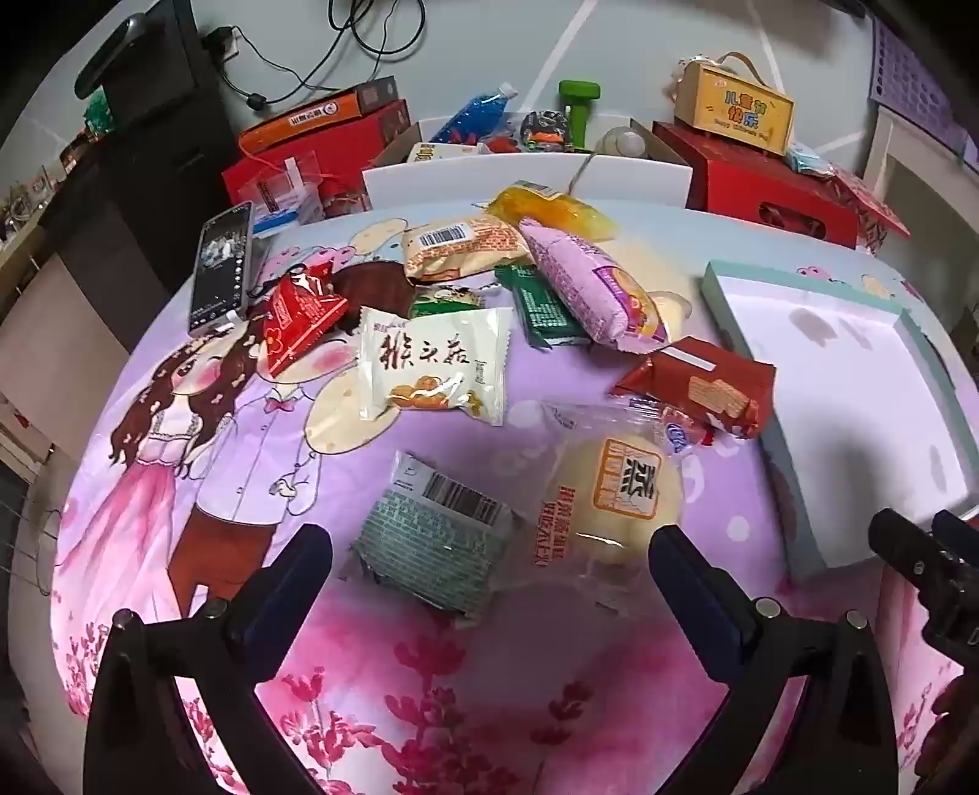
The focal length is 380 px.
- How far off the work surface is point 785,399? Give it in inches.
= 0
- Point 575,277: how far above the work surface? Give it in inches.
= 2
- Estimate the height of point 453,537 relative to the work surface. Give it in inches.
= 1
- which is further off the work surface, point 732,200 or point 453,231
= point 453,231
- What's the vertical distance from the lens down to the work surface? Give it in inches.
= 7
